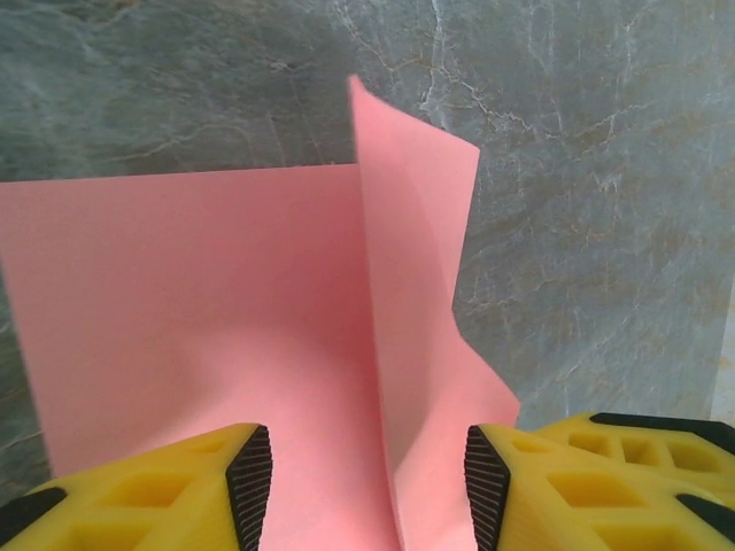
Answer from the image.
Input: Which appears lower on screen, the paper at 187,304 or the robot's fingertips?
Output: The robot's fingertips are lower in the image.
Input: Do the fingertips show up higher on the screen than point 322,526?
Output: Yes.
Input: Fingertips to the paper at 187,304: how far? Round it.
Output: Around 5 centimeters, I'd say.
